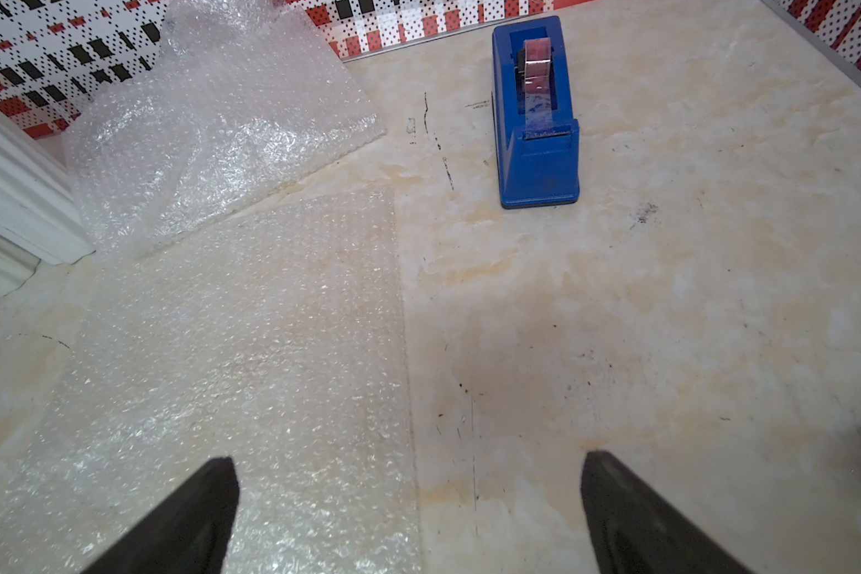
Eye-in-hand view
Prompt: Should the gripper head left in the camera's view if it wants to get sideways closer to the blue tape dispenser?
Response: No

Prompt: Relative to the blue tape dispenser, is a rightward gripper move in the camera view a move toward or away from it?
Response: Toward

